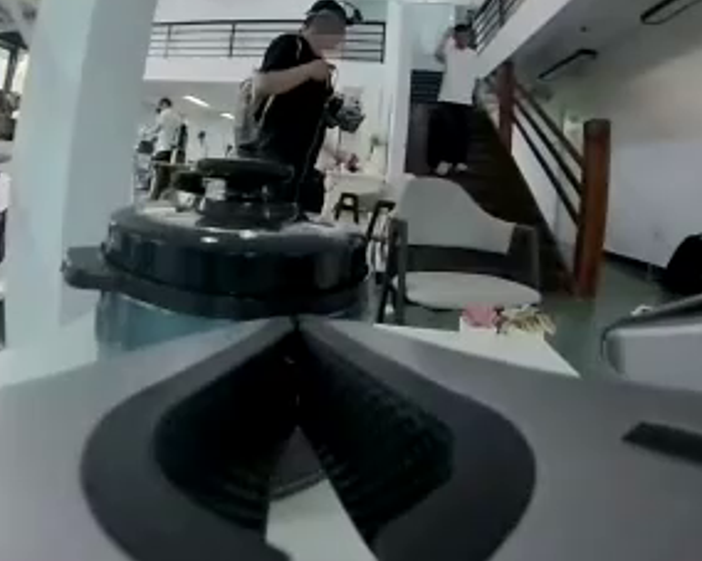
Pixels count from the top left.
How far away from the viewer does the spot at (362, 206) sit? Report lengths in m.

2.460 m

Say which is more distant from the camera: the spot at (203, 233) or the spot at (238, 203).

The spot at (238, 203)

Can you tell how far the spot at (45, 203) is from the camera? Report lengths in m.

0.674 m

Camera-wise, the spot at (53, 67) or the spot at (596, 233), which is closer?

The spot at (53, 67)

